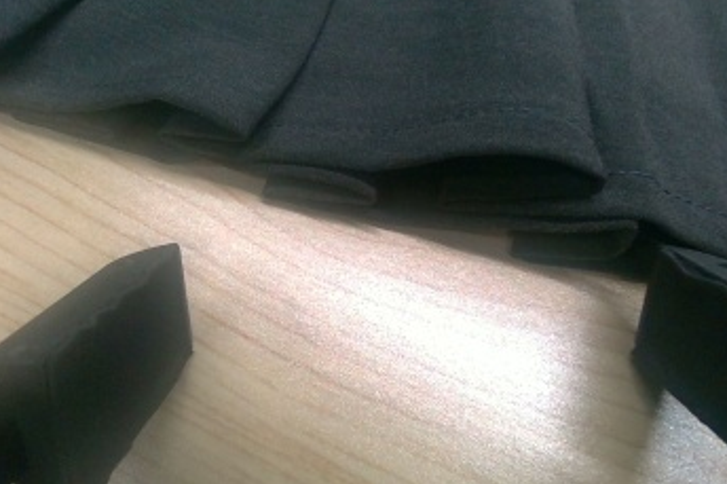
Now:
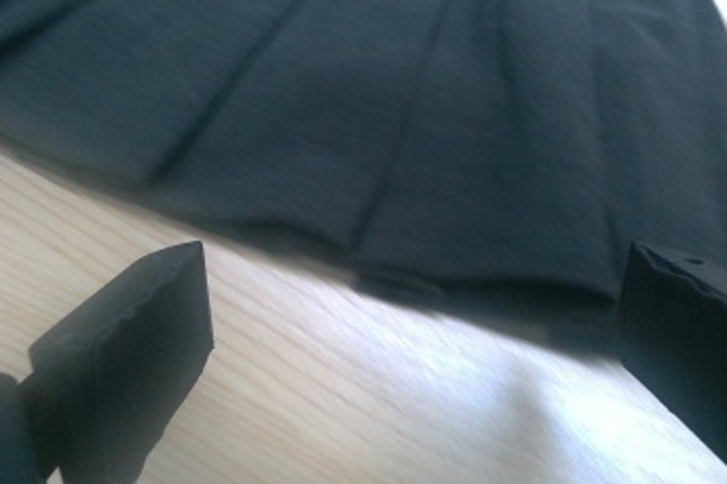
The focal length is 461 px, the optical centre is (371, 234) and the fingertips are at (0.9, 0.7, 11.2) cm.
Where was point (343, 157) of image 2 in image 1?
[250, 39]
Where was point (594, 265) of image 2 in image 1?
[571, 134]
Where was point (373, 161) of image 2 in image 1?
[287, 43]
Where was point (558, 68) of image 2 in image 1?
out of view
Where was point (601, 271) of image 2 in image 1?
[580, 141]
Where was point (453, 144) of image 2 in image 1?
[387, 19]
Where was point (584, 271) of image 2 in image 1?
[558, 140]
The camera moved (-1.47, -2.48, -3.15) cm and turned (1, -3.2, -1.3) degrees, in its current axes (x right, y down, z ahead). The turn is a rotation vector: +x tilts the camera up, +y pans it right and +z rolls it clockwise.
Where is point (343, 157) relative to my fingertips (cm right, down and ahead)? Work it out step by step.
In image 1: (250, 39)
Lens distortion: small
Without the rotation = (250, 39) rotated by (-1, 3.2, 1.3) degrees = (282, 48)
Parallax in y = 48 - 157 = -109 px
Pixels from centre = 48 - 234 = -186 px
Depth = (focal length × move down - pixels from centre × move ahead) / parallax = (461 × (-2.48) - (-186) × (-3.15)) / (-109) = (-1143.28 - 585.9) / (-109) = -1729.18 / (-109) = 15.9 cm
Right of the camera = (x - centre x) × depth / focal length = (343 - 371) × 15.9 / 461 = -1.0 cm
Down from the camera = (y - centre y) × depth / focal length = (157 - 234) × 15.9 / 461 = -2.7 cm
From the fingertips = (right, down, depth) - fingertips = (-1.0, -2.7, 15.9) - (0.9, 0.7, 11.2) = (-1.9, -3.4, 4.7) cm
Between the fingers? no
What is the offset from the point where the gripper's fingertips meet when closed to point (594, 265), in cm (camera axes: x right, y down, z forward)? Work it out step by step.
In image 1: (571, 134)
Lens distortion: small
Without the rotation = (571, 134) rotated by (-1, 3.2, 1.3) degrees = (604, 145)
Parallax in y = 145 - 265 = -120 px
Pixels from centre = 145 - 234 = -89 px
Depth = (focal length × move down - pixels from centre × move ahead) / parallax = (461 × (-2.48) - (-89) × (-3.15)) / (-120) = (-1143.28 - 280.35) / (-120) = -1423.63 / (-120) = 11.9 cm
Right of the camera = (x - centre x) × depth / focal length = (594 - 371) × 11.9 / 461 = 5.8 cm
Down from the camera = (y - centre y) × depth / focal length = (265 - 234) × 11.9 / 461 = 0.8 cm
From the fingertips = (right, down, depth) - fingertips = (5.8, 0.8, 11.9) - (0.9, 0.7, 11.2) = (4.9, 0.1, 0.7) cm
Between the fingers? maybe
